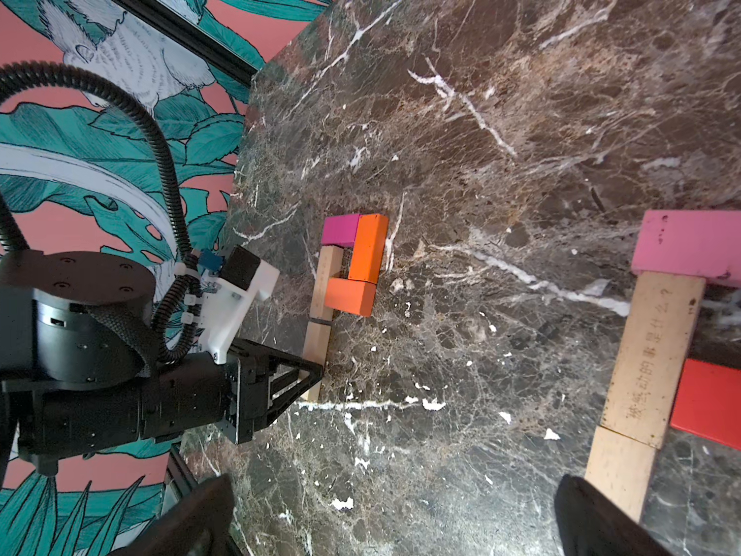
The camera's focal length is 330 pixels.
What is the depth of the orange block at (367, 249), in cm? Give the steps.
Real size ≈ 6.0 cm
Edges: (362, 280), (375, 214)
Apparent size = √((375 - 362)² + (280 - 214)²) = 67 px
Distance from the camera = focal length × real size / apparent size = 330 × 6.0 / 67 = 29.6 cm
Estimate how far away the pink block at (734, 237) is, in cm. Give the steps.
Real size ≈ 3.1 cm
Edges: (734, 286), (735, 211)
Apparent size = √((735 - 734)² + (286 - 211)²) = 75 px
Distance from the camera = focal length × real size / apparent size = 330 × 3.1 / 75 = 13.6 cm
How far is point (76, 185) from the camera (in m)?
0.54
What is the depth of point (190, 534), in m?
0.07
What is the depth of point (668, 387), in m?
0.15
